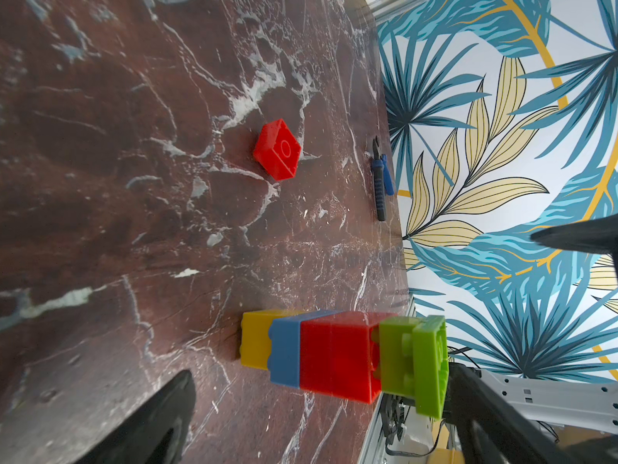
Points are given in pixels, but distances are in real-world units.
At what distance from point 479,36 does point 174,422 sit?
0.829 metres

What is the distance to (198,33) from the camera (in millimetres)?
177

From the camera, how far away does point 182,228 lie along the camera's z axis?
0.155m

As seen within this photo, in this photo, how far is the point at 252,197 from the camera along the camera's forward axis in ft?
0.683

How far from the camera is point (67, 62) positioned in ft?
0.383

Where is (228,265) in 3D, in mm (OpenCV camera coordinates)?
(-55, 21, 182)

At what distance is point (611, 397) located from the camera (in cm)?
31.6

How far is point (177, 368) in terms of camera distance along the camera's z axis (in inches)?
5.75

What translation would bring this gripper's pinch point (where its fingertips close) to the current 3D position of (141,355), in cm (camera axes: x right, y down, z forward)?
(-8.7, 0.6, 3.6)

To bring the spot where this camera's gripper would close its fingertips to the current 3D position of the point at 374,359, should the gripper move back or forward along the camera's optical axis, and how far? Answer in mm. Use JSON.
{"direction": "forward", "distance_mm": 28}

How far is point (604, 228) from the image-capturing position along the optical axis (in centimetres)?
11.3

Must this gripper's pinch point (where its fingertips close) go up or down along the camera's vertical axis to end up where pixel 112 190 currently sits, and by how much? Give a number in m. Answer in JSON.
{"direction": "up", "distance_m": 0.068}

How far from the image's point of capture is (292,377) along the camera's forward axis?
13.8cm

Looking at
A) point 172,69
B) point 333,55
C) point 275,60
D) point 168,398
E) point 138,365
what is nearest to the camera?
point 168,398

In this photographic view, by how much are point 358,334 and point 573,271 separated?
0.752 metres

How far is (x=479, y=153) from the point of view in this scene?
62.8 cm

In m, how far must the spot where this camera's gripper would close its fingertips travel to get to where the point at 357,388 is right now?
0.037

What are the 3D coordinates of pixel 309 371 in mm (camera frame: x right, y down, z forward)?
(1, 67, 134)

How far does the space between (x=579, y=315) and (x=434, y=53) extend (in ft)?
2.288

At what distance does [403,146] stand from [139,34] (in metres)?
0.685

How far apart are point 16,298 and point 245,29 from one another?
0.725 ft

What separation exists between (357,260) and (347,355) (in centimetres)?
28.0

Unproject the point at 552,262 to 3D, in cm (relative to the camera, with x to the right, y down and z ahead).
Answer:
(58.9, 6.9, 59.2)

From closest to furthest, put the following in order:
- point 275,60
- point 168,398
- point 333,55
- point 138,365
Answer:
point 168,398
point 138,365
point 275,60
point 333,55

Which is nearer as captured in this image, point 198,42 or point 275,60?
point 198,42

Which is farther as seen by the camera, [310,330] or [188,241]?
[188,241]
